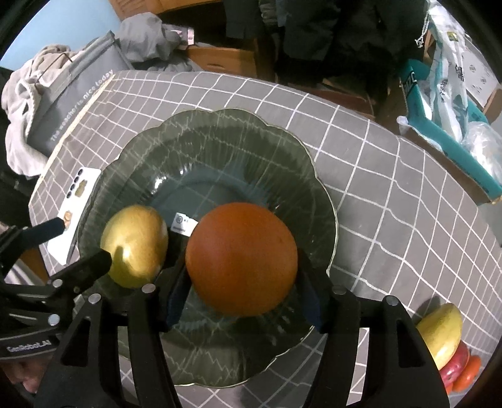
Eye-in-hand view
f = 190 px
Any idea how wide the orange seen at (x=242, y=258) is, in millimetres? To fit around the orange seen at (x=242, y=258), the fingers should spread 53 millimetres.
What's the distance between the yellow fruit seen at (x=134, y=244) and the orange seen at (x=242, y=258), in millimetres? From the yellow fruit seen at (x=134, y=244) to the orange seen at (x=242, y=258) it is 100 millimetres.
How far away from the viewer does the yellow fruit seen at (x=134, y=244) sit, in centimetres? The camera is separated from the yellow fruit seen at (x=134, y=244) by 13.0 centimetres.
